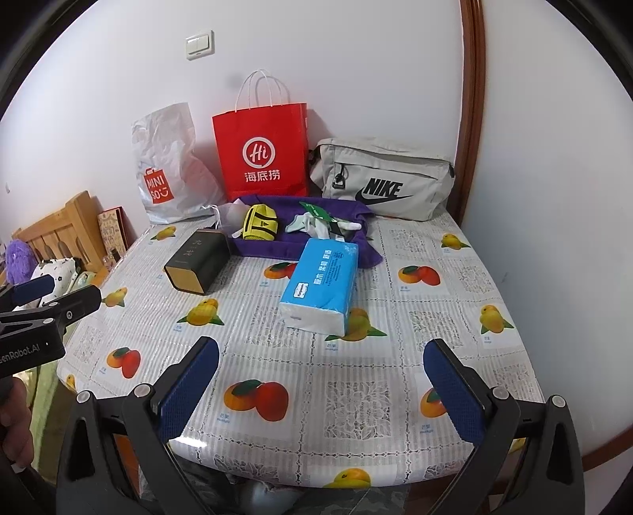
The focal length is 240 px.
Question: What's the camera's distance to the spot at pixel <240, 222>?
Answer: 515 millimetres or so.

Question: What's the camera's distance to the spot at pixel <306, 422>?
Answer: 242 millimetres or so.

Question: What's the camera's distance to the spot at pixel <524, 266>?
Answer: 447 millimetres or so.

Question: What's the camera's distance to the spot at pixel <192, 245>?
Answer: 412 millimetres or so.

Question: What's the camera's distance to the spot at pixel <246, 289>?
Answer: 413 millimetres or so.

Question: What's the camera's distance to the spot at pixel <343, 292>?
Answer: 328 millimetres or so.

